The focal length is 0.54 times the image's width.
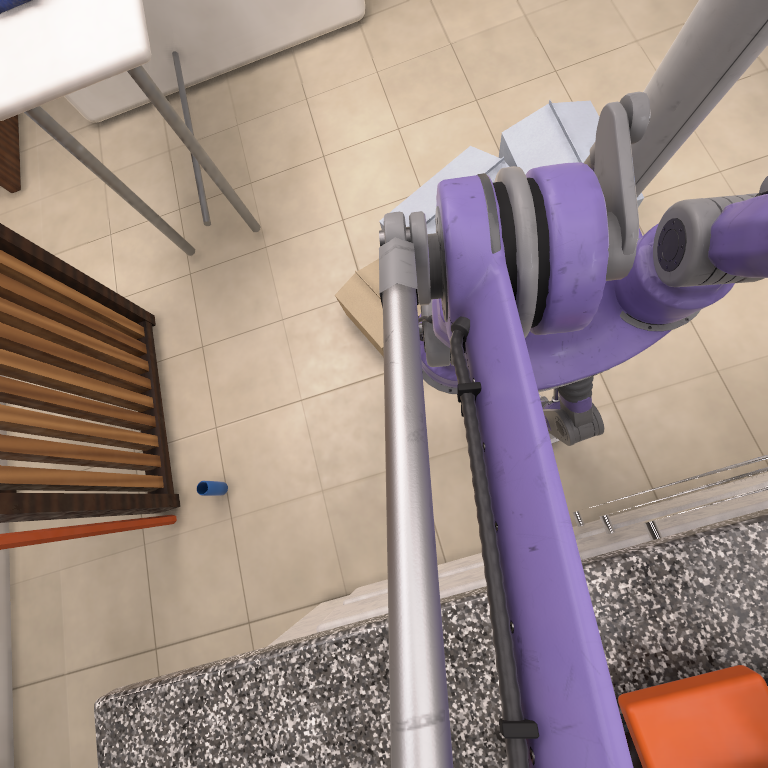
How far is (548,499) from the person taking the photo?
152mm

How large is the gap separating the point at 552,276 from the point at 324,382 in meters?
1.494

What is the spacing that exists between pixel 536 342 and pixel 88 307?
1.539 metres

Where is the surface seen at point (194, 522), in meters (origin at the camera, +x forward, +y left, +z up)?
(1.621, 0.717, -0.524)

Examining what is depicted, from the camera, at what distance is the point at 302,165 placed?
1.961m

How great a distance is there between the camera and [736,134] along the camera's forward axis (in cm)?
166.6

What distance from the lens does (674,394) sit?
1.466 meters

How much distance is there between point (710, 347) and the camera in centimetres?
148.6

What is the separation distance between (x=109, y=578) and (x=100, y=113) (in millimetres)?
2212

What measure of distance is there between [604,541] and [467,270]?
0.952m

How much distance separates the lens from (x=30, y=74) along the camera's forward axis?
1.094 metres

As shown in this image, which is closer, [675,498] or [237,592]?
[675,498]

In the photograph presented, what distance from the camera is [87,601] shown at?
1611 mm

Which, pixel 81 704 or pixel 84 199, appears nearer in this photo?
pixel 81 704

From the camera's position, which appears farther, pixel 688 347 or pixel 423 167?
pixel 423 167

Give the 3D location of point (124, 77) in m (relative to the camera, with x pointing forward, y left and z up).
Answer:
(2.048, 1.241, 1.465)

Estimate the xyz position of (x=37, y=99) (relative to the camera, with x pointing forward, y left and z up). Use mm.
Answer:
(1092, 883, 725)

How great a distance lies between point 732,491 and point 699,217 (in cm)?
91.4

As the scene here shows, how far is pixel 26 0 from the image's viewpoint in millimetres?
1161

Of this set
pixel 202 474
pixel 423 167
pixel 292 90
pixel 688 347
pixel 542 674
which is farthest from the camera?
pixel 292 90

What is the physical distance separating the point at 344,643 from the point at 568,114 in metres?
1.569

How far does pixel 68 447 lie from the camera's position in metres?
1.253

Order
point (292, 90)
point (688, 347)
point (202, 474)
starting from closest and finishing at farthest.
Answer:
point (688, 347)
point (202, 474)
point (292, 90)
